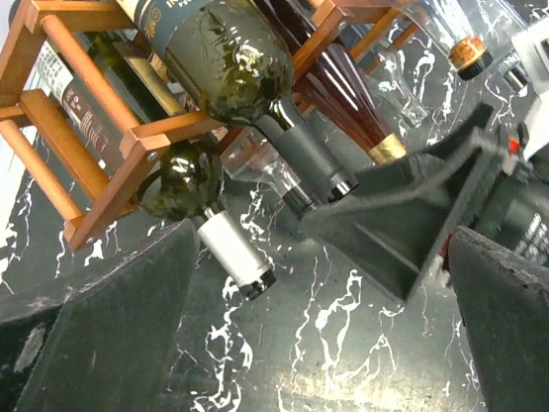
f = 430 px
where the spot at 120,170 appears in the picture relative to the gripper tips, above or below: above
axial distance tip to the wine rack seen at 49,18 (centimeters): 16.9
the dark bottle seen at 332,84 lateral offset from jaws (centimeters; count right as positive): +0.8
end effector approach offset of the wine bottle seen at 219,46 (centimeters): 14.9
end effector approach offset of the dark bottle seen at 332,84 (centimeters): 21.6
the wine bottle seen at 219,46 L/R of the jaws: left
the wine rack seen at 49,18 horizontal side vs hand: left
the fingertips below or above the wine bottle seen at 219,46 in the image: below
